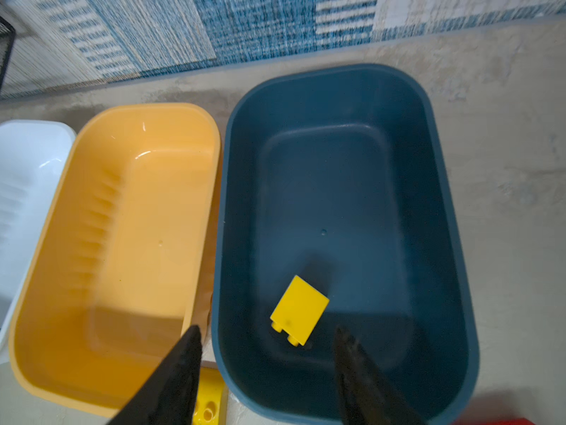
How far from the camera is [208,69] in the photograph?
1.102ft

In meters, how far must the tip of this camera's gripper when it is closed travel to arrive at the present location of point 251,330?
0.131

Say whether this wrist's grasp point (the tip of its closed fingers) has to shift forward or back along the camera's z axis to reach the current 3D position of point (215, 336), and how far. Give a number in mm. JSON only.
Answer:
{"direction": "forward", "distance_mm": 69}

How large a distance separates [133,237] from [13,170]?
0.204 metres

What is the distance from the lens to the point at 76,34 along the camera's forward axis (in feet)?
0.993

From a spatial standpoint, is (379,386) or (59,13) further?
(59,13)

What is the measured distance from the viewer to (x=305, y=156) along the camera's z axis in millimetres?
258

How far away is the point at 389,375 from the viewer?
0.624 feet

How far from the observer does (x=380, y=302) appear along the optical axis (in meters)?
0.212

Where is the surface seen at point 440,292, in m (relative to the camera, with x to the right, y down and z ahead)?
(0.105, 0.050, 0.169)

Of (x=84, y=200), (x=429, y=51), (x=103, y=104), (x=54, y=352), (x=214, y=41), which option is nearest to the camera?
(x=54, y=352)

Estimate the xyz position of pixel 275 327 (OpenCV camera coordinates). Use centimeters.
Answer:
(-0.7, 8.5, 19.0)

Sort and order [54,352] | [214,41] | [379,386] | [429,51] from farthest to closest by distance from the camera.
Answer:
[214,41] → [429,51] → [54,352] → [379,386]

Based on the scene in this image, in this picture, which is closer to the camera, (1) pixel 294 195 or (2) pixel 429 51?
(1) pixel 294 195

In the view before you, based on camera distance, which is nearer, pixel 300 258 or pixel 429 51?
pixel 300 258

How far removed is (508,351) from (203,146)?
323 mm

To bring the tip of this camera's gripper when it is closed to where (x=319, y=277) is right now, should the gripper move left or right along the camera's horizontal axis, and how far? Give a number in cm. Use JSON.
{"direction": "right", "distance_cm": 4.0}

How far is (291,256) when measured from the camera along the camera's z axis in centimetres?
23.2

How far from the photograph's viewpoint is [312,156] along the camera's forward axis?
256 mm

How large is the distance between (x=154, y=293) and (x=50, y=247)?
0.334 ft

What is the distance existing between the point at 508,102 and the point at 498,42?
7.0 centimetres

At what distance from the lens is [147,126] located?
253 millimetres

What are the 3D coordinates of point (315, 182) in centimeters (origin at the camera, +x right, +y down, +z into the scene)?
(3.2, -2.9, 24.9)

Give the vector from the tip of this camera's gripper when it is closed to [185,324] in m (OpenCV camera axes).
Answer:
(-0.064, 0.027, 0.075)

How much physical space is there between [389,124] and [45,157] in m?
0.434

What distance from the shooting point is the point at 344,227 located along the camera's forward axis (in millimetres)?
233
